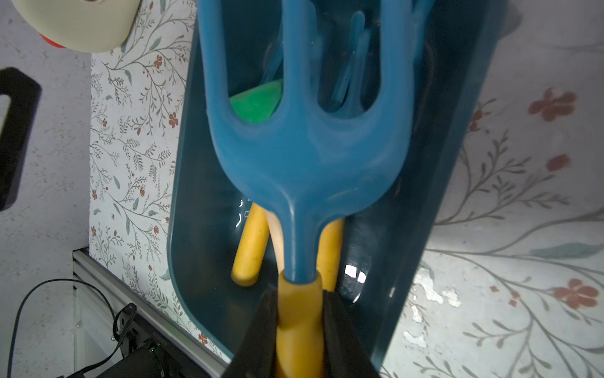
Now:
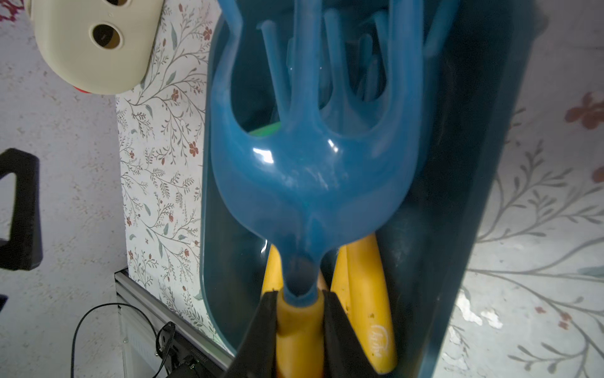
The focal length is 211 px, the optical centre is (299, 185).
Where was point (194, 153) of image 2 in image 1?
[174, 124]
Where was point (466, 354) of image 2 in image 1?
[426, 332]
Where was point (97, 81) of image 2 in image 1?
[70, 34]
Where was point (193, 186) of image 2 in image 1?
[169, 159]
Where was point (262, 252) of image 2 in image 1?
[237, 227]
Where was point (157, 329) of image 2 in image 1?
[115, 311]
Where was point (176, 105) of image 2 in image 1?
[158, 73]
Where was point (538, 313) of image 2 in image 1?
[492, 292]
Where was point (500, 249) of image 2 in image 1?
[464, 230]
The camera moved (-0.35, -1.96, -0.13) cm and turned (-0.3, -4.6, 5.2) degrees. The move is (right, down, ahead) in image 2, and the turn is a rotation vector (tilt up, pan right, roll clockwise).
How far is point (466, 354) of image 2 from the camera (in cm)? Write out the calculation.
In image 1: (426, 332)
Lens distortion: small, but non-square pixels can throw off triangulation
Depth by eye ≈ 14.2 cm
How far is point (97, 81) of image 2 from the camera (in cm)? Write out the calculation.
In image 1: (70, 34)
Lens distortion: small, but non-square pixels can throw off triangulation
Depth by eye ≈ 27.7 cm
